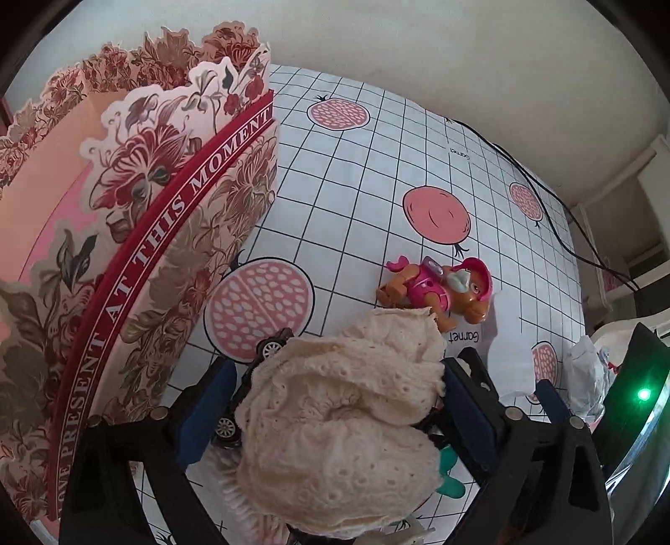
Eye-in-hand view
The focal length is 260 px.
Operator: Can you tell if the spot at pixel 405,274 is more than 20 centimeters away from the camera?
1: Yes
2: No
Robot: 2
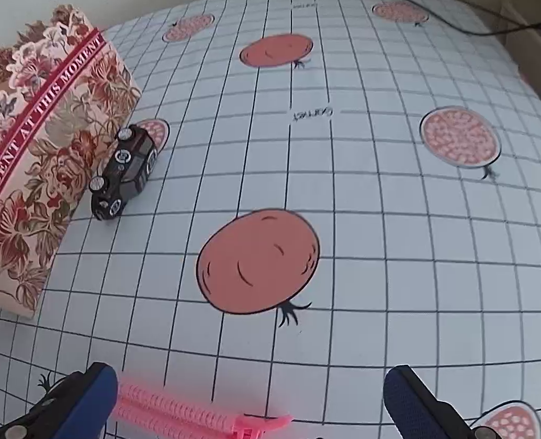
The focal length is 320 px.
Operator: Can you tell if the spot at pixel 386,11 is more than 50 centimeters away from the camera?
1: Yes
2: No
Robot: 2
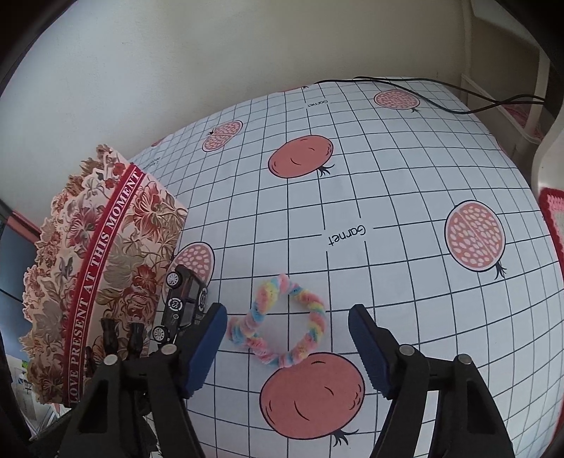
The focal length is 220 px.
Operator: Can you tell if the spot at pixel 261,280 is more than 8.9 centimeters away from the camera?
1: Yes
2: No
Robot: 1
